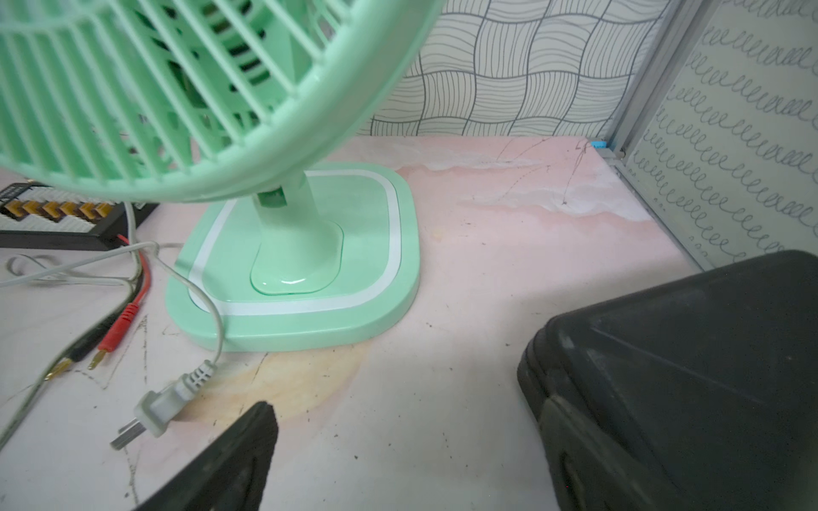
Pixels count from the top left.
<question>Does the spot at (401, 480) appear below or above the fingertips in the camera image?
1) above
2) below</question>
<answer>2</answer>
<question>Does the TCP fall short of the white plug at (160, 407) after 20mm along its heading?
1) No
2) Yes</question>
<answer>2</answer>
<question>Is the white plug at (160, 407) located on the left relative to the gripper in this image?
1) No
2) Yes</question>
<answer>2</answer>
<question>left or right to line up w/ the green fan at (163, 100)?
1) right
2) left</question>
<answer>2</answer>
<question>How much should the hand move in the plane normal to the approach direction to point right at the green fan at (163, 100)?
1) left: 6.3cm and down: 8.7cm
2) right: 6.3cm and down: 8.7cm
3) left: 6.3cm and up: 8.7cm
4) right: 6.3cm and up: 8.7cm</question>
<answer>3</answer>
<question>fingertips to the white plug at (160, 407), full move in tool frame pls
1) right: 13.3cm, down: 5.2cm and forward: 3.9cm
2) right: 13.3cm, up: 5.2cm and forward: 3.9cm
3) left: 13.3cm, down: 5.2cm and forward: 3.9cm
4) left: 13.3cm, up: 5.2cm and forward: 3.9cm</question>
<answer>3</answer>
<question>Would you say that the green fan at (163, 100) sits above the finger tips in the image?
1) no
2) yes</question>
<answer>2</answer>
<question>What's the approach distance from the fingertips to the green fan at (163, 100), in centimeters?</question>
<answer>1.9cm</answer>
